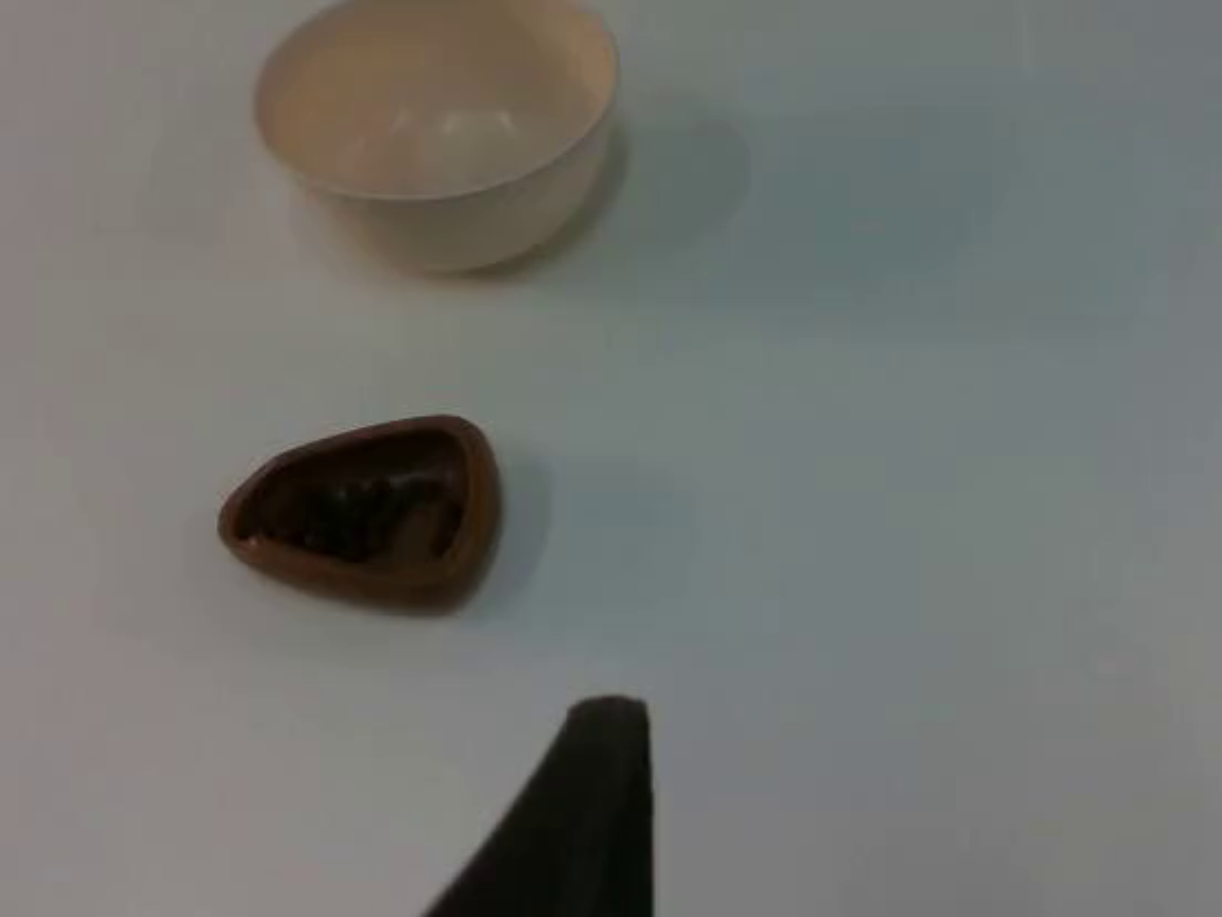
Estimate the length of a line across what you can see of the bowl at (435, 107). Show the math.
Physical size ≈ 13.7 cm
Edge pixels: (334, 7), (579, 205)
Size in the image = √((579 − 334)² + (205 − 7)²) = 315 px
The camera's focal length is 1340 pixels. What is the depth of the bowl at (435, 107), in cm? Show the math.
Distance = focal length × physical size / size in the image = 1340 × 13.7 / 315 = 58.3 cm
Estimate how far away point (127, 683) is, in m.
0.447
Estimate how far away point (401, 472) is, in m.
0.483
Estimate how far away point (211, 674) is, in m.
0.447
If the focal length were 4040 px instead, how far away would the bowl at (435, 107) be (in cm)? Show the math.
Distance = focal length × physical size / size in the image = 4040 × 13.7 / 315 = 175.7 cm
